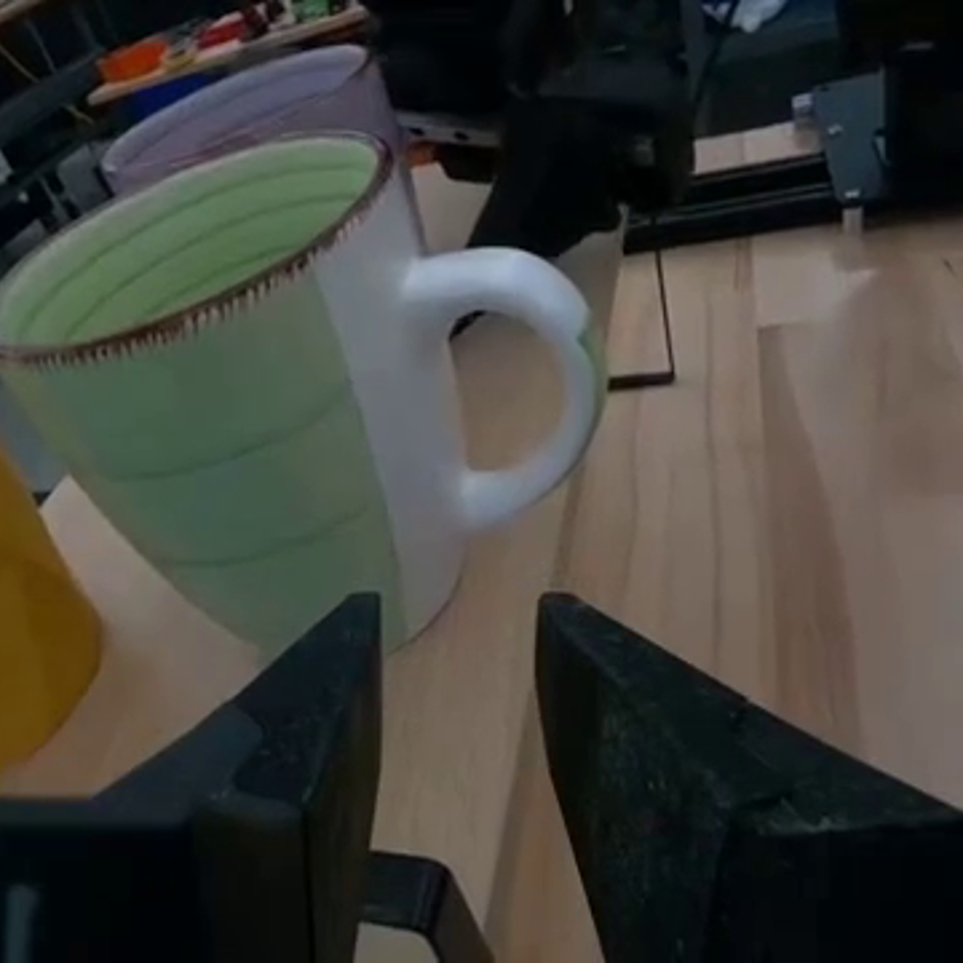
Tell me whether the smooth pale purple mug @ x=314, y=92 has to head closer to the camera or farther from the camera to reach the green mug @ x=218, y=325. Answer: closer
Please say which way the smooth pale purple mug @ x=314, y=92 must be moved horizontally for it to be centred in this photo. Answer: right
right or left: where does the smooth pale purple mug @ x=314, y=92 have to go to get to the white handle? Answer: right
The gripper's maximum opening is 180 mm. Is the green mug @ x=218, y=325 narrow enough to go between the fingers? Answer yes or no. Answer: yes
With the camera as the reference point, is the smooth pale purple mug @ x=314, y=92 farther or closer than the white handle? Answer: farther
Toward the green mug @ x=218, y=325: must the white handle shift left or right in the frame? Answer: left
